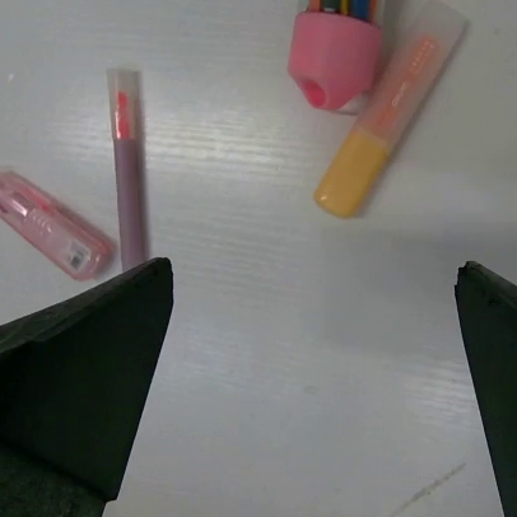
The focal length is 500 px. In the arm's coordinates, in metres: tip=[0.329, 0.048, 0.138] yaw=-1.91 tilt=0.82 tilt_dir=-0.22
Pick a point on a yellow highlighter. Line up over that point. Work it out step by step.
Yellow highlighter: pixel (418, 61)
Where the gripper would land: (352, 230)
Offset right in the picture ≈ 0.034 m
Offset up in the picture ≈ 0.087 m
Picture right, in the arm's axes = (cos(yaw), sin(yaw)) = (cos(-1.91), sin(-1.91)) = (-0.333, -0.943)
Picture up, in the arm's axes = (-sin(yaw), cos(yaw)) = (0.943, -0.333)
Move = offset right * picture right + offset up * picture up = 0.034 * (-0.333, -0.943) + 0.087 * (0.943, -0.333) = (0.071, -0.061) m
Target = tip + move = (0.329, 0.048) + (0.071, -0.061) = (0.400, -0.013) m
Length of the move = sqrt(0.071^2 + (-0.061)^2) = 0.094 m
Lined up before moving (within 0.02 m)? 0.094 >= 0.02, so no
